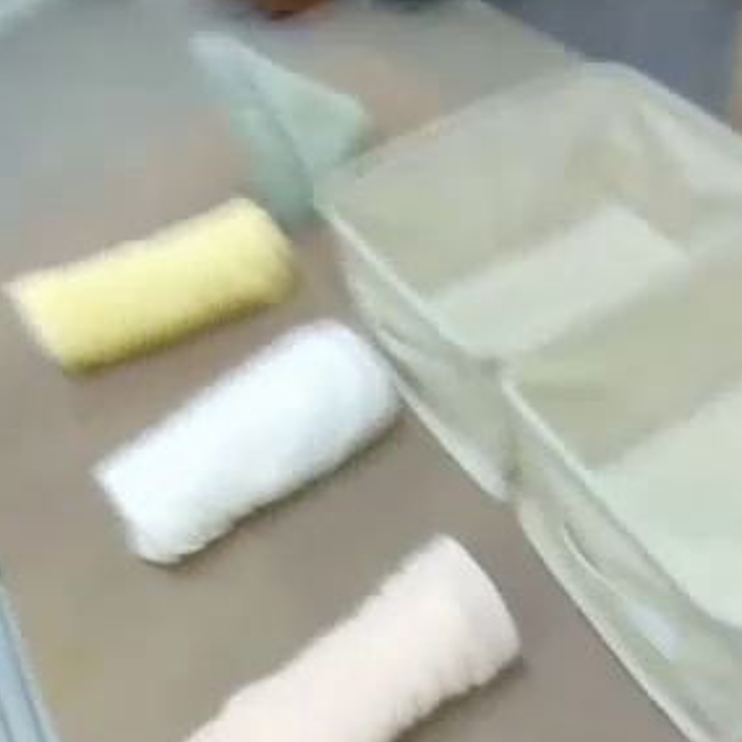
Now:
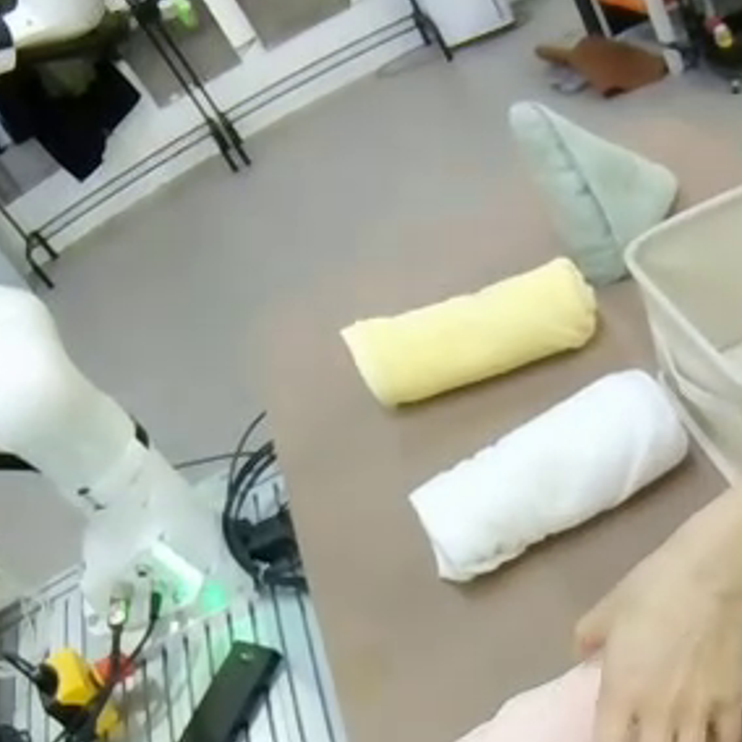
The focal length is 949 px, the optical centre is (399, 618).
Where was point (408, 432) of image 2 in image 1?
[94, 398]
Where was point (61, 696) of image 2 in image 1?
out of view
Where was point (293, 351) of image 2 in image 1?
out of view
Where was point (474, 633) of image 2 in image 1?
[180, 618]
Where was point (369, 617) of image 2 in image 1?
[67, 608]
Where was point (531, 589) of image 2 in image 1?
[238, 566]
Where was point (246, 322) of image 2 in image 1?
out of view
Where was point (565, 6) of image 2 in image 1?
out of view
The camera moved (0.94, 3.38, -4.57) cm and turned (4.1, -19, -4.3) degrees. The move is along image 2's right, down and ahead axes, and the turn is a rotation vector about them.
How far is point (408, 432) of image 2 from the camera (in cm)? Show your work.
Same point in image 1: (94, 398)
Lens distortion: too large to triangulate
Depth by eye ≈ 87.7 cm
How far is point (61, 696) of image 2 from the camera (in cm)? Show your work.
Same point in image 1: out of view, so can't triangulate
Depth by eye ≈ 98.6 cm
